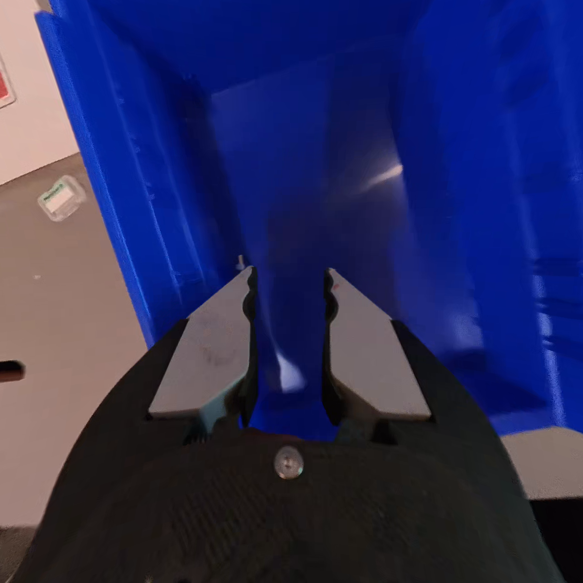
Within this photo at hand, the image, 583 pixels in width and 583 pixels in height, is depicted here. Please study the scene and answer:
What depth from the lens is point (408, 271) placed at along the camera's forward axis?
196 mm

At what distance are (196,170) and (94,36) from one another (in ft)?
0.265

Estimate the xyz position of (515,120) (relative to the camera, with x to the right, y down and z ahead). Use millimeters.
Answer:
(121, -93, 133)

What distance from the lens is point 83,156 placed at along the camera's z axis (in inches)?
3.88

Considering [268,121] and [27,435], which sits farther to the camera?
[27,435]

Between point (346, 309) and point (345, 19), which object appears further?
point (345, 19)

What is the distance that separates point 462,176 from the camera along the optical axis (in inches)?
6.92

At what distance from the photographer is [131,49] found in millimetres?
135

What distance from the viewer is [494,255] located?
0.551 ft

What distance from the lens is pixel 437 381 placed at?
71mm

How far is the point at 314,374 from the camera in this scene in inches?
8.37

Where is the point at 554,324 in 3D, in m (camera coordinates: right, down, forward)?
(0.151, 0.019, 0.140)

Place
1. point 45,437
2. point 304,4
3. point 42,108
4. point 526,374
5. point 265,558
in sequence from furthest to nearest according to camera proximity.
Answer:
1. point 45,437
2. point 42,108
3. point 526,374
4. point 304,4
5. point 265,558

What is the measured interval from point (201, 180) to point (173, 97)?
5.7cm

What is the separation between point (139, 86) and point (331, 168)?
12.9 cm

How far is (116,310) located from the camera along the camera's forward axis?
0.705ft

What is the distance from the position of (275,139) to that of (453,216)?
15.0 centimetres

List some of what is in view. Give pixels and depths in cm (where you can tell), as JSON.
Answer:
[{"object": "blue plastic bin", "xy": [315, 158], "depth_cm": 19.0}, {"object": "grey table", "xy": [63, 299], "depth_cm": 21.6}, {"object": "small clear packet", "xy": [61, 197]}]
